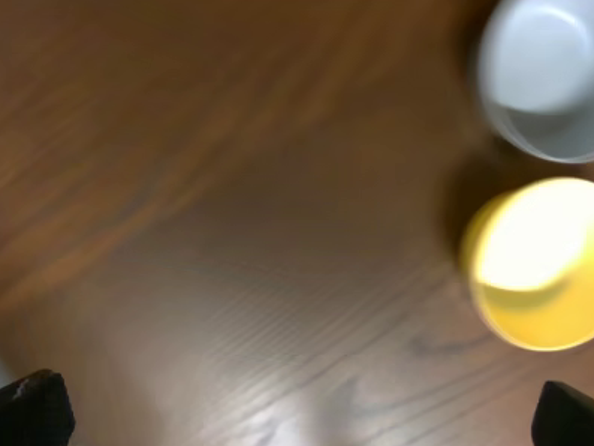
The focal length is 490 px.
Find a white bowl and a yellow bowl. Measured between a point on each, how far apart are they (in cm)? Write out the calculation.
White bowl: pixel (576, 44), depth ≈ 34.3 cm
Yellow bowl: pixel (549, 309), depth ≈ 36.7 cm
Offset in the image plane ≈ 19.2 cm
Depth offset = 36.7 - 34.3 = 2.4 cm
Straight-line distance = √(offset in the image plane² + depth offset²) = √(19.2² + 2.4²) = 19.3 cm
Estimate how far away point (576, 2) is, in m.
0.33
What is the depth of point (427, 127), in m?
0.34
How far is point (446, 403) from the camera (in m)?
0.39
